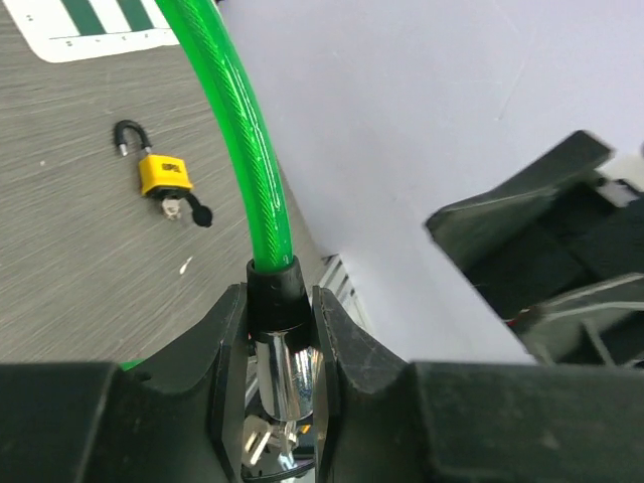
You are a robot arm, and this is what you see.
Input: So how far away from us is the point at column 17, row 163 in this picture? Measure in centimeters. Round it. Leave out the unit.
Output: 31
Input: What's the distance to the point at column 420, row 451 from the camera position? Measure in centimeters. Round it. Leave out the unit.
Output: 4
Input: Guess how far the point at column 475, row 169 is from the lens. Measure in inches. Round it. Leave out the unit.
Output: 25
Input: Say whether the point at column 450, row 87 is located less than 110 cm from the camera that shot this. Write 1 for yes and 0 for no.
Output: 1
